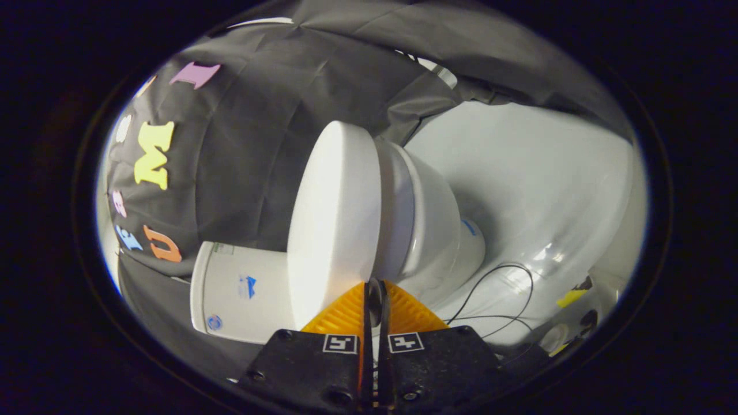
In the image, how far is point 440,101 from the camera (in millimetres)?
719

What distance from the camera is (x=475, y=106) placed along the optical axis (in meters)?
0.597

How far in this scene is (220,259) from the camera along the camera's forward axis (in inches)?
15.30

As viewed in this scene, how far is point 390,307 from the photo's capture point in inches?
3.99

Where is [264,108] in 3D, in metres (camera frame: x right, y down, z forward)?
(-0.508, -0.541, 0.612)

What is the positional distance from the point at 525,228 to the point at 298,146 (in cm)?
100.4

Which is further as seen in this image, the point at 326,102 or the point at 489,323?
the point at 326,102

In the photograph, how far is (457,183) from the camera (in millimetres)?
616

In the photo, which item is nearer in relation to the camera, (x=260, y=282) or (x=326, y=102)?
(x=260, y=282)

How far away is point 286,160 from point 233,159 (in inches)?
11.43

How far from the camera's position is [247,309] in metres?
0.316

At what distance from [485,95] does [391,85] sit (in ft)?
1.459

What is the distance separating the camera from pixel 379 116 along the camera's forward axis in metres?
0.855

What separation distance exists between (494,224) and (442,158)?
1.342 feet

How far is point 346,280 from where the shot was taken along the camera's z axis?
0.456ft

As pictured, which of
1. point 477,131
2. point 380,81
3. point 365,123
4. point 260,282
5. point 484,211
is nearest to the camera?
point 260,282

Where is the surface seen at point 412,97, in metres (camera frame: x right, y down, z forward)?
(0.192, -0.650, 0.750)

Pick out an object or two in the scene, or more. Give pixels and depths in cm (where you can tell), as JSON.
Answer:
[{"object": "seat", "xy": [395, 213]}, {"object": "white bowl", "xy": [438, 230]}, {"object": "pale floor", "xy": [548, 189]}, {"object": "thin black cable", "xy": [532, 284]}, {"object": "white tank", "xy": [236, 291], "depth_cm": 34.2}, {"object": "black cloth wall", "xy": [254, 144], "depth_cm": 70.5}]
